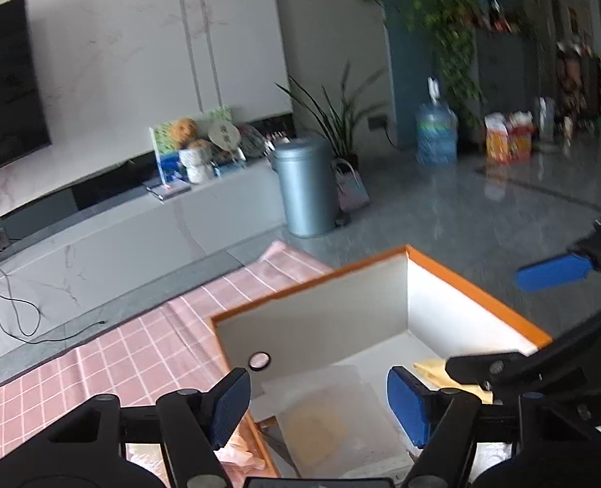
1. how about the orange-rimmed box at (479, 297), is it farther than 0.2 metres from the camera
yes
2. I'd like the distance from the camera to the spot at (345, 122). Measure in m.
~1.86 metres
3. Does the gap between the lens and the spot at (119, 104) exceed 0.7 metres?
yes
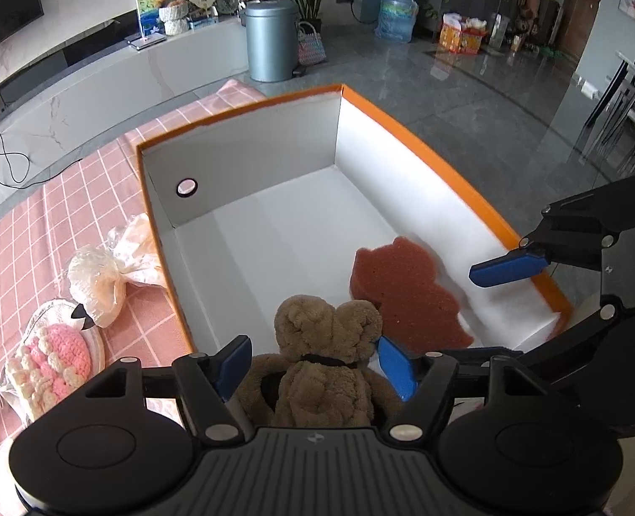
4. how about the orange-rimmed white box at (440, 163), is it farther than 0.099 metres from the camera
yes
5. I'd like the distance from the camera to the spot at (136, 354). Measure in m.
~0.23 metres
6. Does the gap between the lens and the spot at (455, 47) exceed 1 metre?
yes
